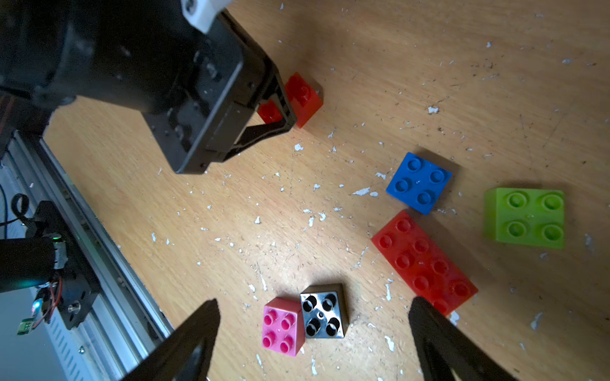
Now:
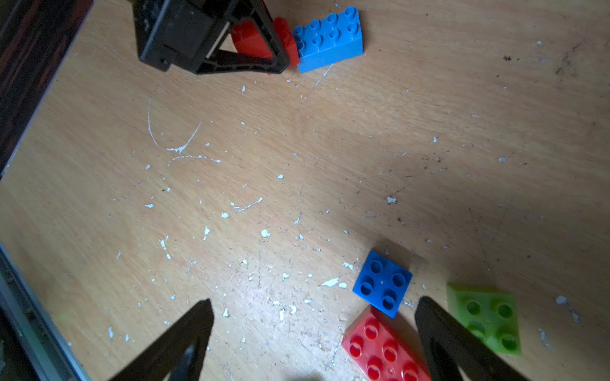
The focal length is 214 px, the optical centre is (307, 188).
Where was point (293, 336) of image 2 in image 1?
[321, 240]
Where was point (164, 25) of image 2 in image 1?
moved
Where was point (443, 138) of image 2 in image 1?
[499, 43]
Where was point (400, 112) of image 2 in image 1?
[451, 18]
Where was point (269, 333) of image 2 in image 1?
[298, 237]
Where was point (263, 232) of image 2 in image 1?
[296, 146]
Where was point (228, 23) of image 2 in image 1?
moved
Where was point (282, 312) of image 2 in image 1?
[311, 219]
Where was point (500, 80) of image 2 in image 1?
out of view
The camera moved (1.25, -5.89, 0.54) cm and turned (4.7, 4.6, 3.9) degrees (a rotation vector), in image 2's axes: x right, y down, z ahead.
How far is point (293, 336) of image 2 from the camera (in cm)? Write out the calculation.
Same point in image 1: (321, 240)
Lens distortion: small, but non-square pixels can throw off triangulation
Depth by eye ≈ 18.1 cm
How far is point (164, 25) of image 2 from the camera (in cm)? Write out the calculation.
Same point in image 1: it moved, so can't triangulate
Depth by eye ≈ 11.8 cm
